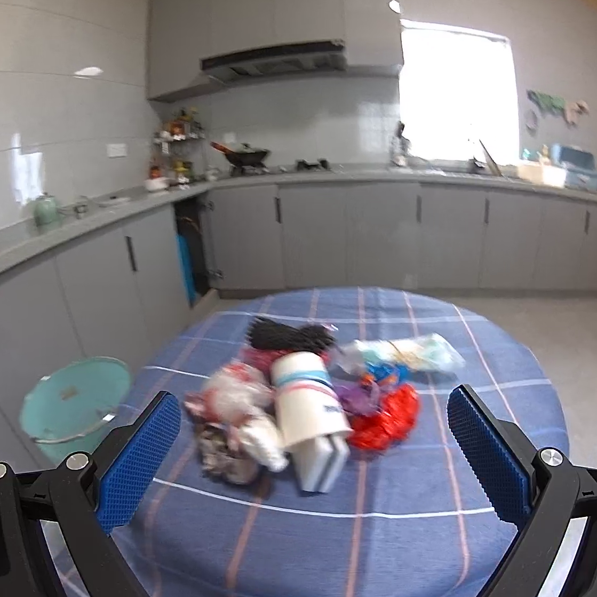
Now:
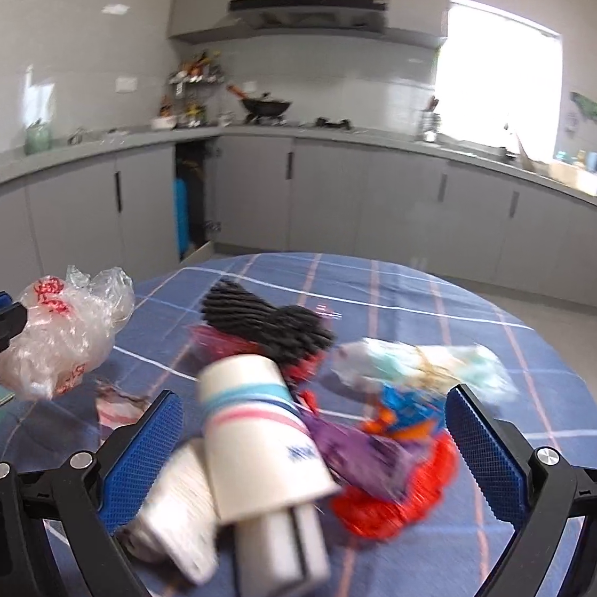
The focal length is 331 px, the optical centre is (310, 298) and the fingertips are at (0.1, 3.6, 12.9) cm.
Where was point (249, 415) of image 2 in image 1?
[302, 387]
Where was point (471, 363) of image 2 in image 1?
[429, 346]
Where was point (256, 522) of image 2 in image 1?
[308, 441]
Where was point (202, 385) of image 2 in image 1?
[274, 372]
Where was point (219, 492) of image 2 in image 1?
[284, 429]
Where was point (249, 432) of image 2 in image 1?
[302, 396]
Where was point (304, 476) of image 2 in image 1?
[333, 421]
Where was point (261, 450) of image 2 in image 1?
[308, 406]
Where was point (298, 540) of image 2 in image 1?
[334, 452]
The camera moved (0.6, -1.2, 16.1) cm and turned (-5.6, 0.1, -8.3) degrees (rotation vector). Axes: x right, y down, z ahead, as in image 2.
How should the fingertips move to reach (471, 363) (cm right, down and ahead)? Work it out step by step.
In image 1: (429, 346)
Lens distortion: too large to triangulate
Depth ≈ 26.6 cm
Right of the camera ≈ 14.4 cm
Down from the camera ≈ 5.8 cm
From the fingertips = (right, down, depth) - fingertips = (14.4, 5.8, 26.6) - (0.1, 3.6, 12.9) = (14.3, 2.2, 13.7) cm
Between the fingers? no
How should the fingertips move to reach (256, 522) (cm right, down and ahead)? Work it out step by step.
In image 1: (308, 441)
Lens distortion: too large to triangulate
Depth ≈ 12.5 cm
Right of the camera ≈ -2.5 cm
Down from the camera ≈ 10.3 cm
From the fingertips = (right, down, depth) - fingertips = (-2.5, 10.3, 12.5) - (0.1, 3.6, 12.9) = (-2.6, 6.7, -0.4) cm
Between the fingers? no
